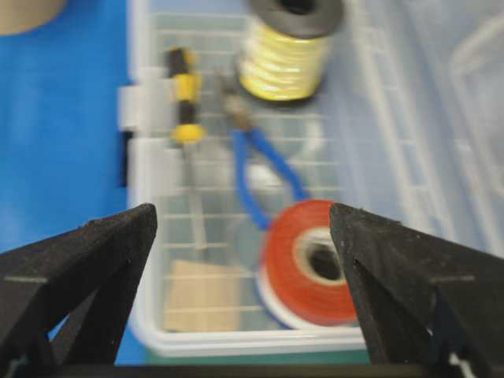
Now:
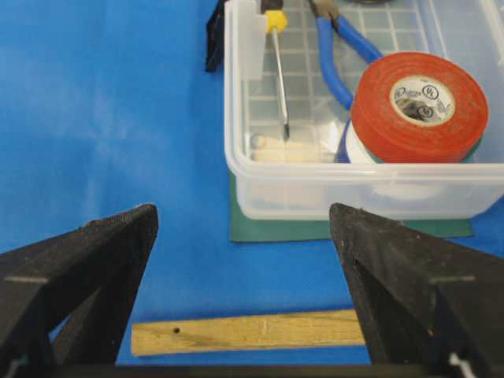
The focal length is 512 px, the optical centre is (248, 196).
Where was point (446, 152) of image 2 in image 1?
[349, 315]
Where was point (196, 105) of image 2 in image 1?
hidden
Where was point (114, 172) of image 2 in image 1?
hidden
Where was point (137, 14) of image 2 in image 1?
[48, 118]
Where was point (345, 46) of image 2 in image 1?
[261, 158]
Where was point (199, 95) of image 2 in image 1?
[112, 214]
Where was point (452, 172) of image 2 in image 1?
[356, 332]
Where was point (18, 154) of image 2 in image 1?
out of view
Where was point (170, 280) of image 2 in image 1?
out of view
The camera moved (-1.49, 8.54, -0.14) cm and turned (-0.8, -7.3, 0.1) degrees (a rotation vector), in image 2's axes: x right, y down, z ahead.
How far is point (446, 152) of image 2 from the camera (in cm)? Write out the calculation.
Match in image 1: (349, 315)
Lens distortion: small
With the camera's turn undone = (349, 315) rotated by (0.8, 7.3, -0.1) degrees = (419, 311)
Shift in y = 311 − 152 = 159 px
Pixels from centre = 311 − 196 = 115 px
Depth = (focal length × move down − pixels from centre × move ahead) ÷ shift = (512 × 8.54 − 115 × (-0.14)) ÷ 159 = (4372.48 − (-16.1)) ÷ 159 = 4388.58 ÷ 159 = 27.6 cm
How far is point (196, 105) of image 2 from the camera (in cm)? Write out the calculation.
Match in image 1: hidden, so can't triangulate
Depth by eye ≈ 39.0 cm
